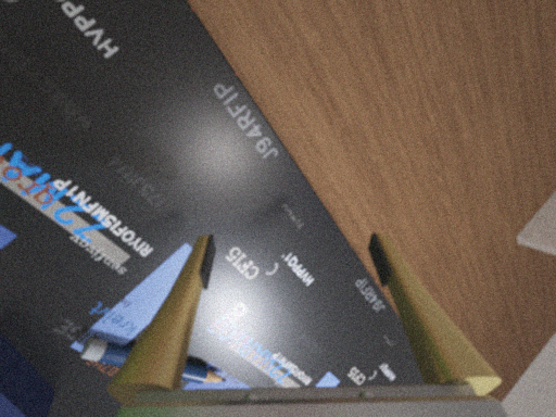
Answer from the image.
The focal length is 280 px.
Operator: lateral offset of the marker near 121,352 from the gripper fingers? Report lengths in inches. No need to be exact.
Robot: 4 in to the left
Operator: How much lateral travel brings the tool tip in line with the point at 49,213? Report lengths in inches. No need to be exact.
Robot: 5 in to the left
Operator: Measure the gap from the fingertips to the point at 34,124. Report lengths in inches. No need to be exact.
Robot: 6 in
